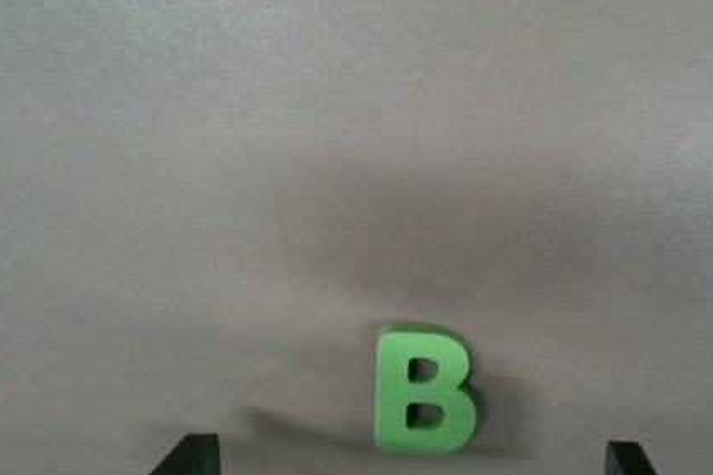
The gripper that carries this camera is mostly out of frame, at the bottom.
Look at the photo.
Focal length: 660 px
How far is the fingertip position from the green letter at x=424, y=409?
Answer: 15 millimetres
